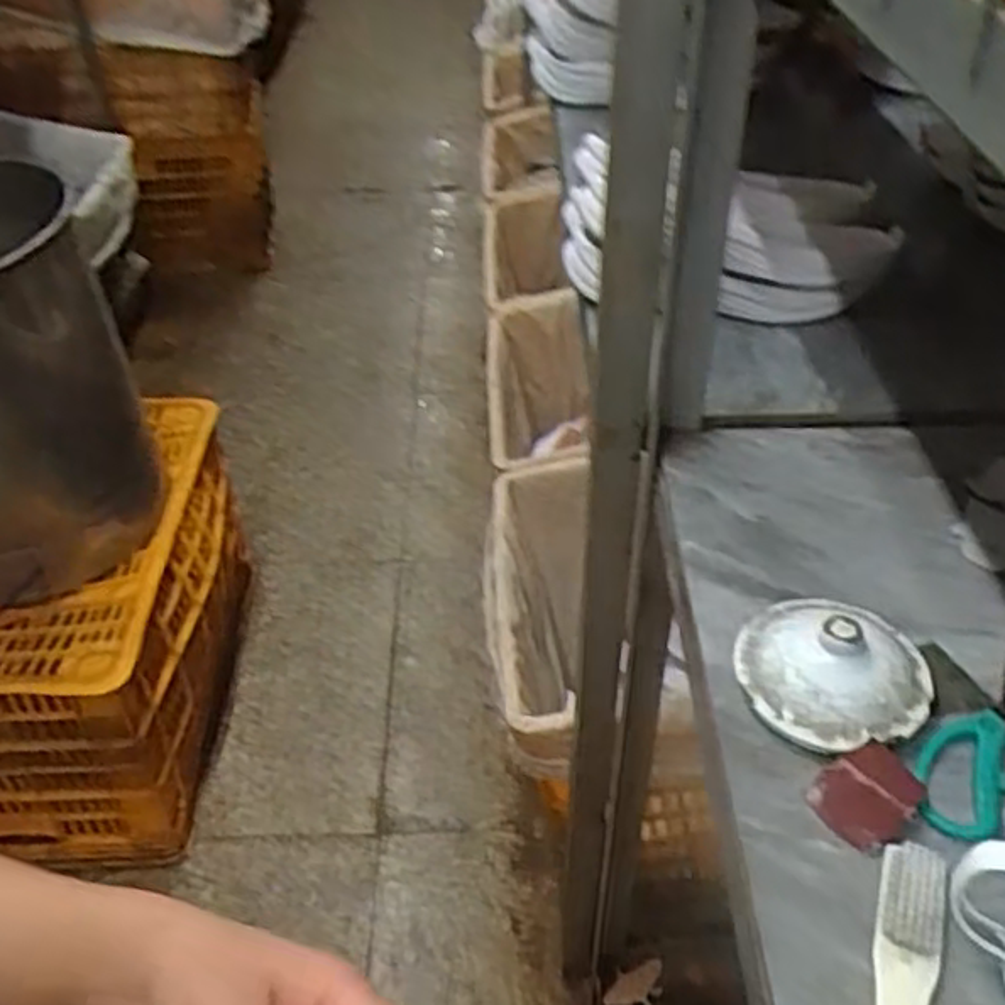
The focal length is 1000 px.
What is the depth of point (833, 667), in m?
0.520
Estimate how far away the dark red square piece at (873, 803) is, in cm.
50.4
